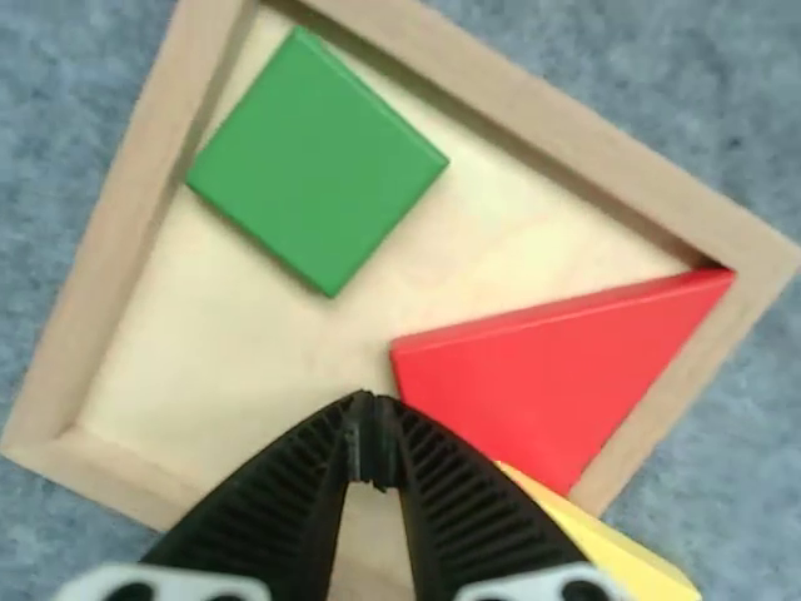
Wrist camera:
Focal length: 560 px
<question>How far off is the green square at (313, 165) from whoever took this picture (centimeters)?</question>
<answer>10.1 centimeters.</answer>
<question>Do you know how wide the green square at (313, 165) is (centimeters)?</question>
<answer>3.4 centimeters.</answer>
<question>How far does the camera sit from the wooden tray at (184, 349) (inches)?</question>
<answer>4.7 inches.</answer>
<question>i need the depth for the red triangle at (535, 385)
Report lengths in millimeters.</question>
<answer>114 millimeters.</answer>
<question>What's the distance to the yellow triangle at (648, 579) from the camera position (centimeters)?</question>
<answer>11.3 centimeters.</answer>
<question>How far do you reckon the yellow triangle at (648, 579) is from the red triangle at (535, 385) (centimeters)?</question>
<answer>4.5 centimeters.</answer>
